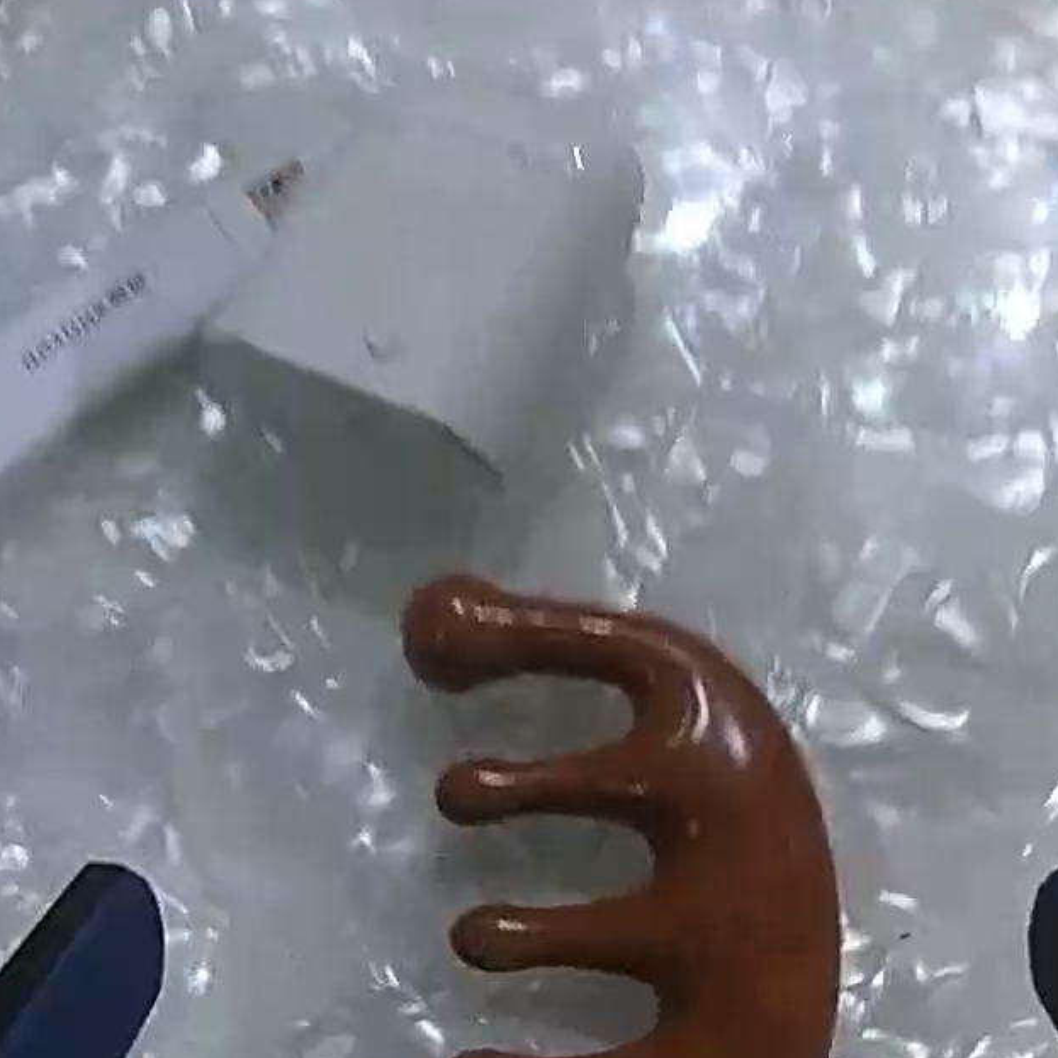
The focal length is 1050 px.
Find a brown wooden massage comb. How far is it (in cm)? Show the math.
Location: (680, 921)
Opposite edges: (449, 932), (842, 922)
Apparent size = √((842 - 449)² + (932 - 922)²) = 393 px
True size ≈ 5.5 cm
Depth = focal length · true size / apparent size = 1050 · 5.5 / 393 = 14.7 cm
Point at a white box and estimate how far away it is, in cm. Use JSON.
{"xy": [450, 309], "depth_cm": 15.3}
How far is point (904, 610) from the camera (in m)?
0.168
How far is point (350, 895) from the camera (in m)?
0.152
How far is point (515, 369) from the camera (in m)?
0.155
